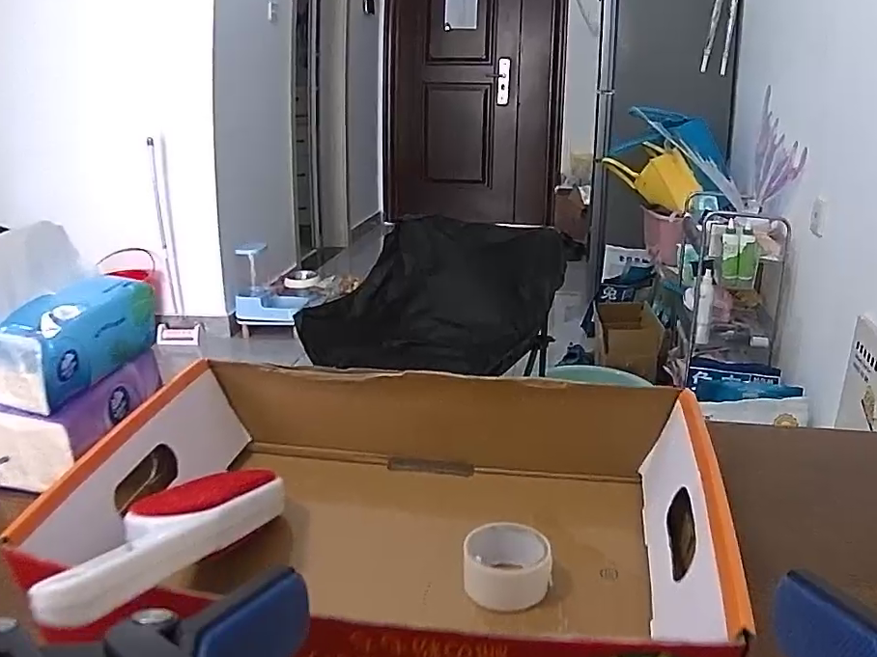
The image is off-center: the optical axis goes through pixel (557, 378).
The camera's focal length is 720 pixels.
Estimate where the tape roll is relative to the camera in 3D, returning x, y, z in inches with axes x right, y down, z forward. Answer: (-0.8, 3.4, 14.9)
